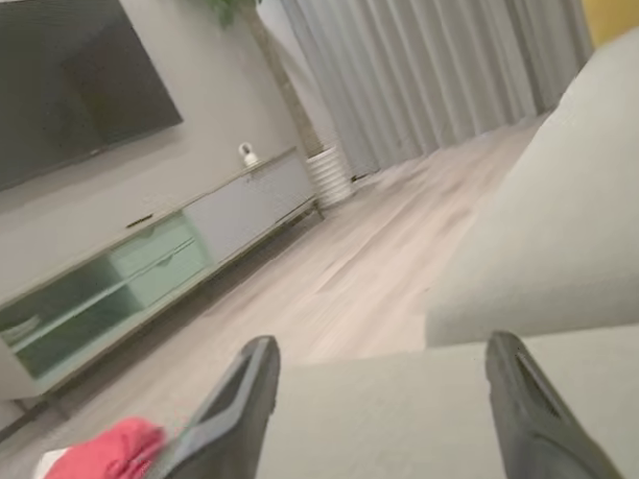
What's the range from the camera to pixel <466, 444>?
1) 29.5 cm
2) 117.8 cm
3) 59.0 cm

1) 29.5 cm

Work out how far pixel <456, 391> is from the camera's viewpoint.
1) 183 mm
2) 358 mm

2) 358 mm

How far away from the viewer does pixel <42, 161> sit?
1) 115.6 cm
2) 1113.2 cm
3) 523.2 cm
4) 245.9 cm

4) 245.9 cm

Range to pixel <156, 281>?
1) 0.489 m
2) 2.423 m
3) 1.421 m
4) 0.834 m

2) 2.423 m

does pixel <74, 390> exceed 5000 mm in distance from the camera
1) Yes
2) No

2) No

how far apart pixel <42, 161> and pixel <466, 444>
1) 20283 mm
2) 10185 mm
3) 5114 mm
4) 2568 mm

4) 2568 mm

